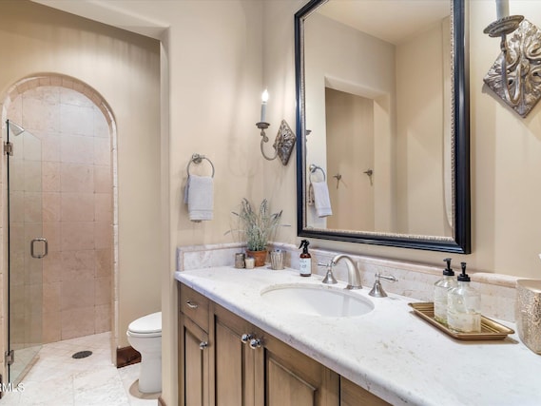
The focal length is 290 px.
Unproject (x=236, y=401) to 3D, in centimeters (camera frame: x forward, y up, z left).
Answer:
(107, -73, 13)

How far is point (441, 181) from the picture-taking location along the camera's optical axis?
1.04 meters

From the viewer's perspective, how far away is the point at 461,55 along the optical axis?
97cm

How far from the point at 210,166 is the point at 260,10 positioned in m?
1.12

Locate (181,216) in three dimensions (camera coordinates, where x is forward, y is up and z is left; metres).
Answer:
(1.60, -0.07, 0.50)

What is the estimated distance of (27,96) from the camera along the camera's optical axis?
8.60ft

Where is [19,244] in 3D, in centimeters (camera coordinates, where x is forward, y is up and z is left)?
(215, -32, 191)

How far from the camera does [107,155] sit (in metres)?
2.99

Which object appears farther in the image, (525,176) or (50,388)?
(50,388)

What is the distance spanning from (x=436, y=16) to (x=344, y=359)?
46.0 inches

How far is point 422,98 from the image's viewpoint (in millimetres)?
1105

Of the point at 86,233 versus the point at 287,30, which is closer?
the point at 287,30

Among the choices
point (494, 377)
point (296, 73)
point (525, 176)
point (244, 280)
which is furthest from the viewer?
point (296, 73)

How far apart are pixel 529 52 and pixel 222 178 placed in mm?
1391

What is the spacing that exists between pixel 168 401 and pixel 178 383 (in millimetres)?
172

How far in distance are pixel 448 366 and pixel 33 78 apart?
2771mm

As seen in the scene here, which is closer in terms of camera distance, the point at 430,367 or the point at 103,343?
the point at 430,367

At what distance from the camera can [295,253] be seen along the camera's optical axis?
5.35 ft

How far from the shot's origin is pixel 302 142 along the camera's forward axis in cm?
161

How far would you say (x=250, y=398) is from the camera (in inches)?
39.4

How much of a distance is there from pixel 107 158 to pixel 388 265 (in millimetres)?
2912

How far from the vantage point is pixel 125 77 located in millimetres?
2319

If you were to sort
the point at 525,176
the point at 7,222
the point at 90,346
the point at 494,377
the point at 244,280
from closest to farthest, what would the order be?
the point at 494,377 → the point at 525,176 → the point at 244,280 → the point at 7,222 → the point at 90,346
